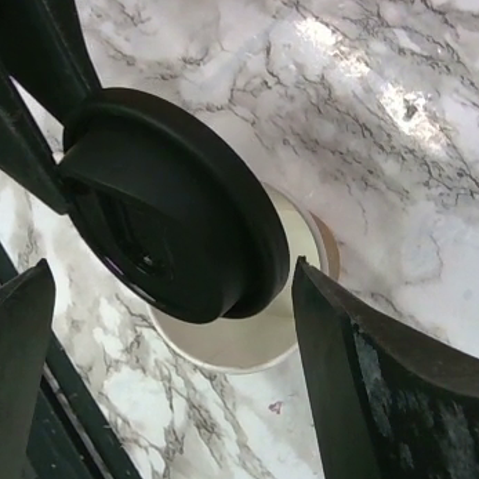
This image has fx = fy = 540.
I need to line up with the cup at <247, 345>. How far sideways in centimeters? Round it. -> 3 to the right
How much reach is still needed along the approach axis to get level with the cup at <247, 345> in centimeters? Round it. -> 3
